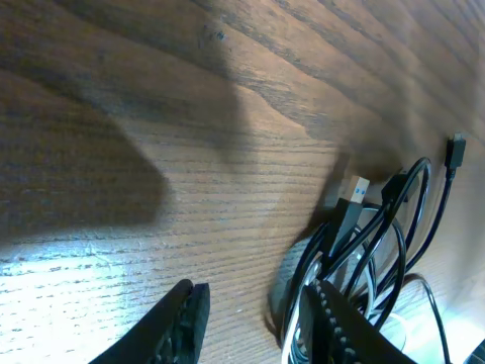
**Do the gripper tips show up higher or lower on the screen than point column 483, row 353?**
higher

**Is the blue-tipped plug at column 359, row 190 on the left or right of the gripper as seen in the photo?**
right

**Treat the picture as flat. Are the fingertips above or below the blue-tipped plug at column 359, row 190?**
below

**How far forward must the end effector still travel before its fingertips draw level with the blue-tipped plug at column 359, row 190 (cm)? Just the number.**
7.2

